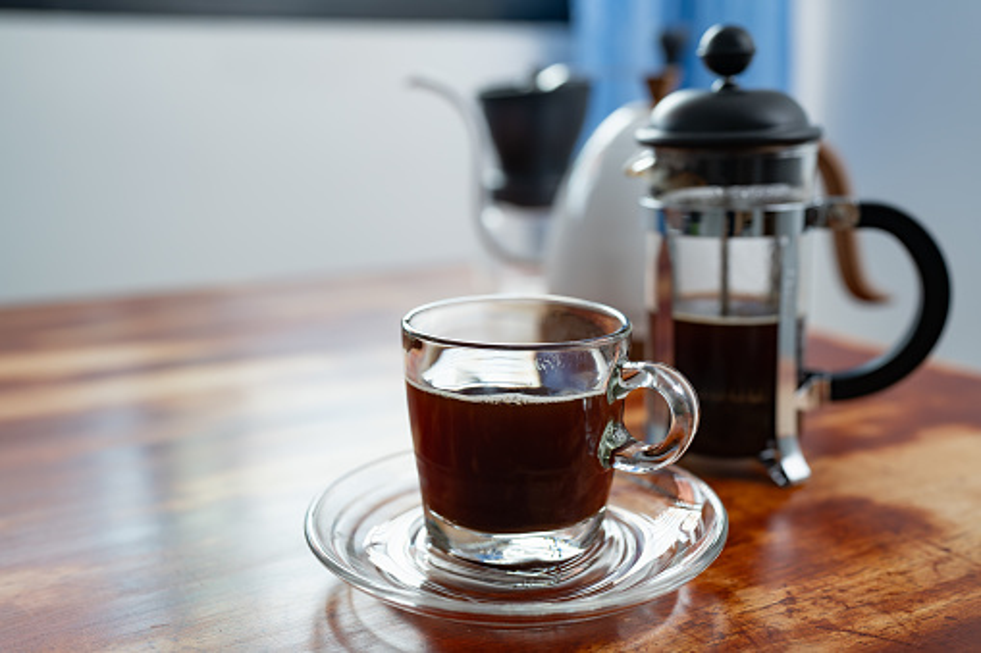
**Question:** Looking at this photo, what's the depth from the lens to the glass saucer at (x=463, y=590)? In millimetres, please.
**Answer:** 493 mm

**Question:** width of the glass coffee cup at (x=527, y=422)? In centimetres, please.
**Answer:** 9.1 cm

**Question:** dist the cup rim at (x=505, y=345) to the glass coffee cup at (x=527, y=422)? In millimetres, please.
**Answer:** 30 mm

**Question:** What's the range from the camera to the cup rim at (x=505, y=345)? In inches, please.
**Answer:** 19.2 in

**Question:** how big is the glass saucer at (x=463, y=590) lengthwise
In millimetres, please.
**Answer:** 139 mm

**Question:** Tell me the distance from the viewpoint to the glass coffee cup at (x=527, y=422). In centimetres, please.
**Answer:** 50.3 cm

